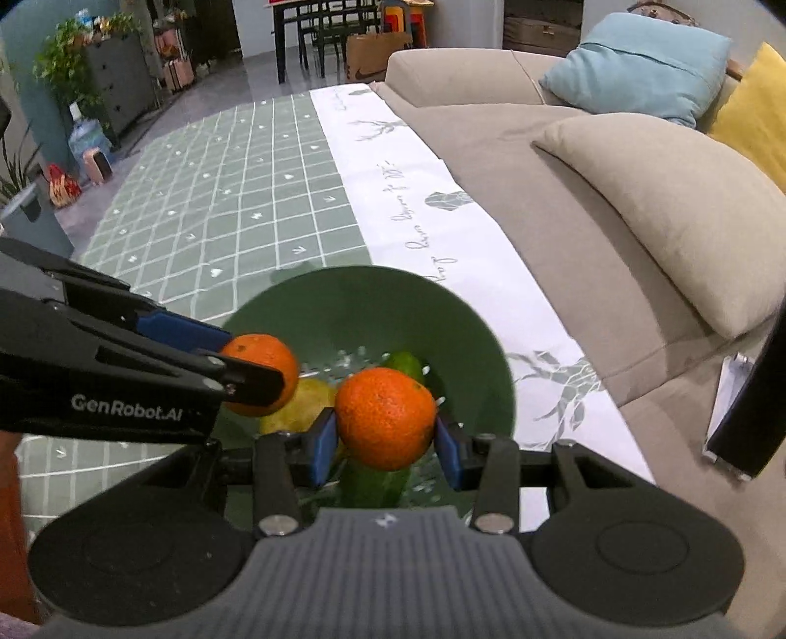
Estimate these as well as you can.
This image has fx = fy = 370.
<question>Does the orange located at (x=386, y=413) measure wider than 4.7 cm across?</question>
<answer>nope</answer>
